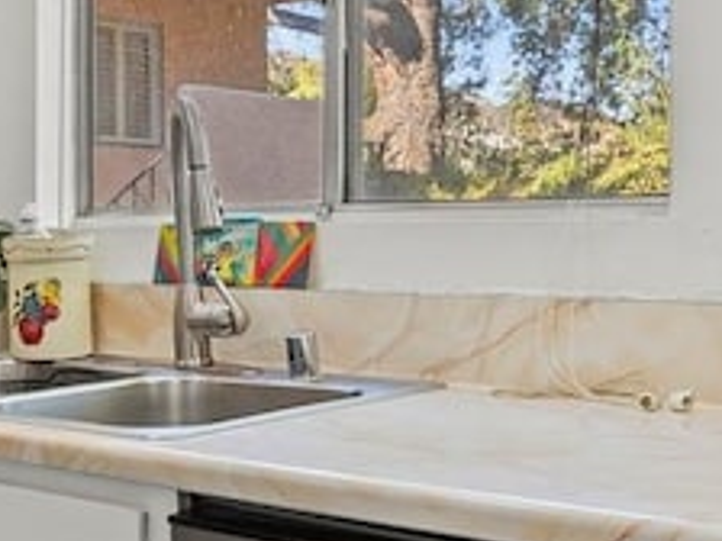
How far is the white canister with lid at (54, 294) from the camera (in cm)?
221.7
